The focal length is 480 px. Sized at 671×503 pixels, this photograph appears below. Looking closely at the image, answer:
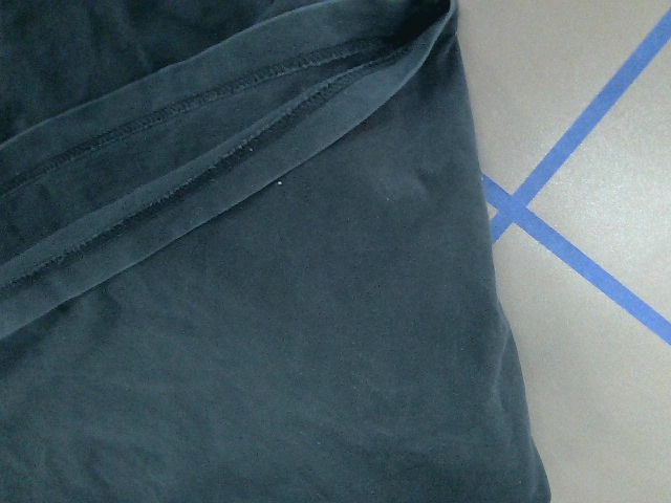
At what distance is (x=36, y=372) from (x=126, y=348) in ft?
0.18

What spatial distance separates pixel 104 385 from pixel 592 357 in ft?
0.94

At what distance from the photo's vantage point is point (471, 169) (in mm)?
245

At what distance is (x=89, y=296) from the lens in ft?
0.85

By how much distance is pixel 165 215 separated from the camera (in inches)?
9.68

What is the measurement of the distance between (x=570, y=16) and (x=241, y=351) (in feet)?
0.77

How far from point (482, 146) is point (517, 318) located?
101 mm

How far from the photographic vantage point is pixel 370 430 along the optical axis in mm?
277

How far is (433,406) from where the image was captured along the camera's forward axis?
268mm

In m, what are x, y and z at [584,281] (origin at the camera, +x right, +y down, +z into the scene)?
(0.139, 0.018, 0.271)

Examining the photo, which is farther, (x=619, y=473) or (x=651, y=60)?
(x=619, y=473)

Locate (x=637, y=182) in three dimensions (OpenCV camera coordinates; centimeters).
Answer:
(15.8, -3.5, 25.4)

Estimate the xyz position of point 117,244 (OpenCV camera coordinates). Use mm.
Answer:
(-113, -3, 250)

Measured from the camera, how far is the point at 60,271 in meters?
0.25

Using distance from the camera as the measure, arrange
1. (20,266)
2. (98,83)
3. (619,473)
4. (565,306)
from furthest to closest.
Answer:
(619,473)
(565,306)
(20,266)
(98,83)

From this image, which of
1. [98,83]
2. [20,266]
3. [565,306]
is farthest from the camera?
[565,306]

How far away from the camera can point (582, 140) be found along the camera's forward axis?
246 mm

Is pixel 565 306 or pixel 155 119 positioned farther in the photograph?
pixel 565 306

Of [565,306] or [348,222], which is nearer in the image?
[348,222]

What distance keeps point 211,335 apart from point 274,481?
10.1 cm

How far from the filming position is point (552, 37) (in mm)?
230

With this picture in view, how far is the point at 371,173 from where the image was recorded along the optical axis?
0.24 meters

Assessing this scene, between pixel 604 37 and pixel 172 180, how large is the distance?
0.22 metres
